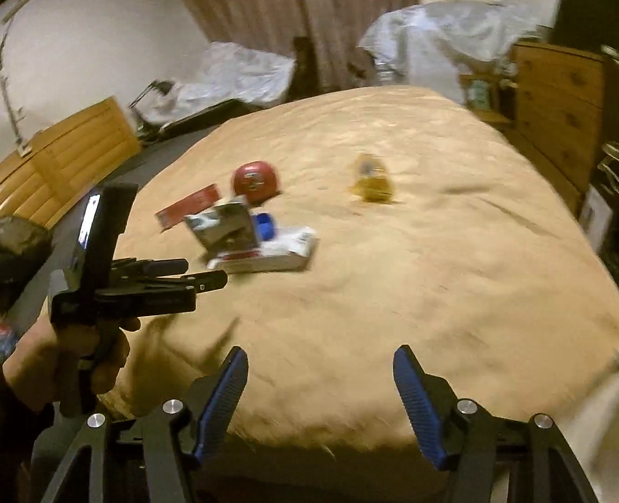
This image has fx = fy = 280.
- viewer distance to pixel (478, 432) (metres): 0.06
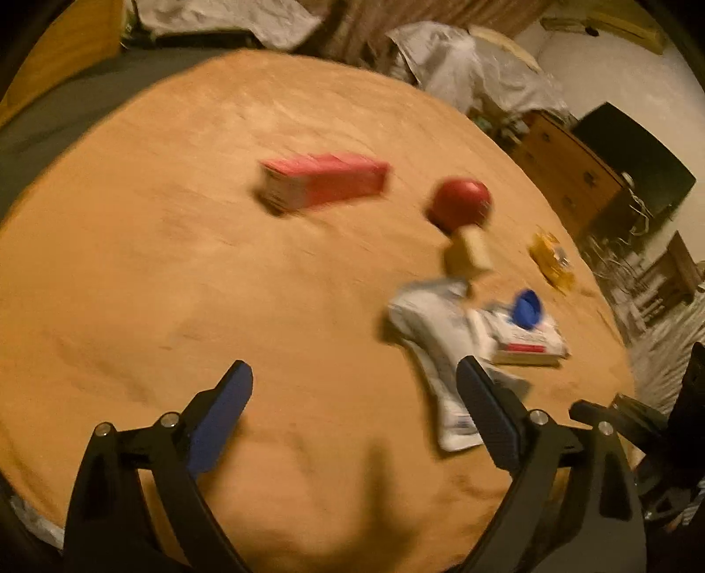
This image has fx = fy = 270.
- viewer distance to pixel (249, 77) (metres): 0.48
